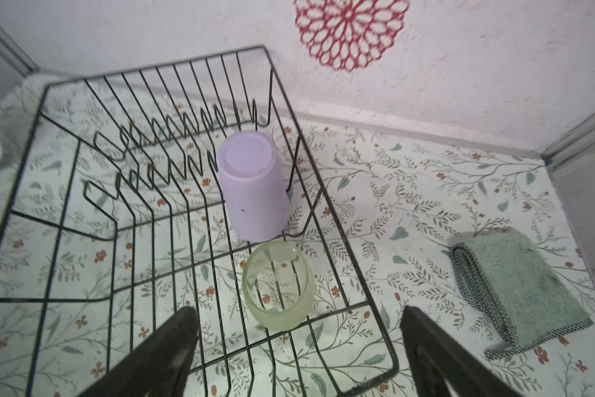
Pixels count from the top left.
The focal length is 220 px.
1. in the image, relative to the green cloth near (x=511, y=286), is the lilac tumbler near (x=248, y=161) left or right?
Left.
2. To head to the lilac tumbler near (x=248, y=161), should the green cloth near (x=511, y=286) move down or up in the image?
Up.
